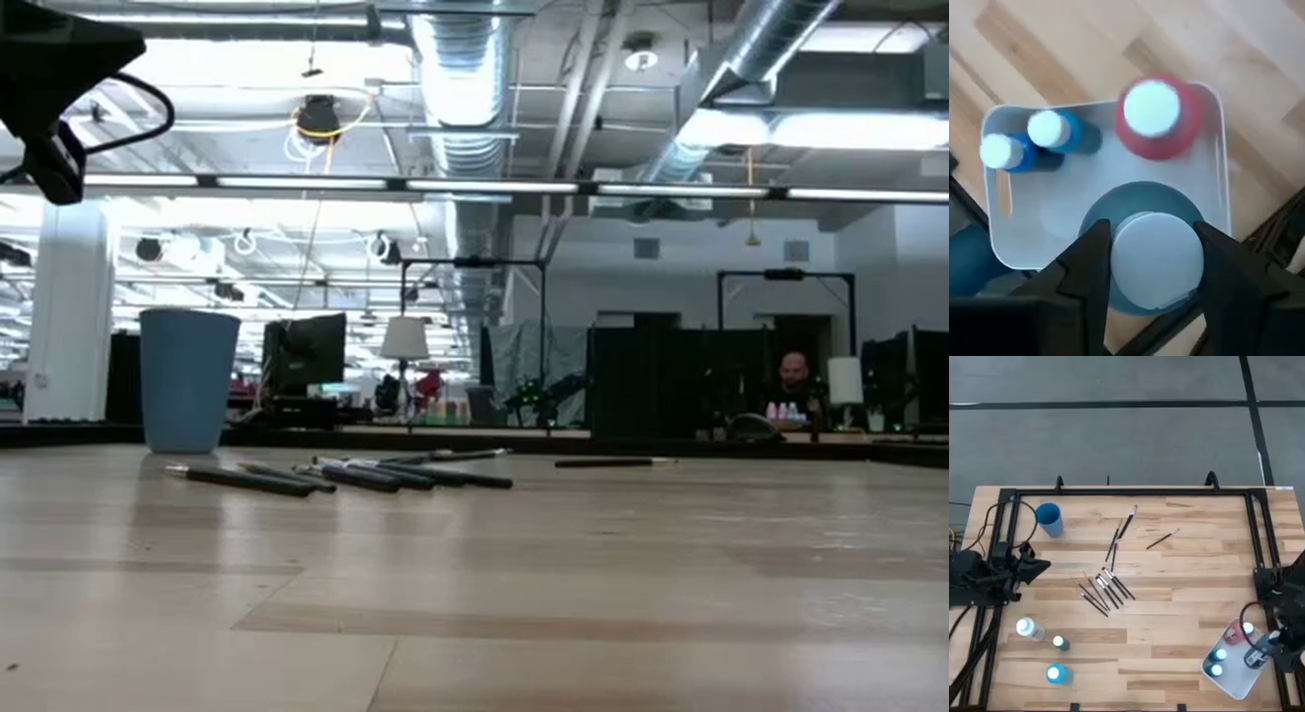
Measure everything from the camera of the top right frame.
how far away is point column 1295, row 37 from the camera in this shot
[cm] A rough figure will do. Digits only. 29
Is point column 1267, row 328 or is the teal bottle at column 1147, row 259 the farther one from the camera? teal bottle at column 1147, row 259
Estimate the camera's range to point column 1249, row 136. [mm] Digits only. 307
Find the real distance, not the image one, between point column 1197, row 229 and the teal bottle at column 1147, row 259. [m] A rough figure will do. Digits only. 0.02
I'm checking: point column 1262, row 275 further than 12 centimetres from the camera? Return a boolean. false
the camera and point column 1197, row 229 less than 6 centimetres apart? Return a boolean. false
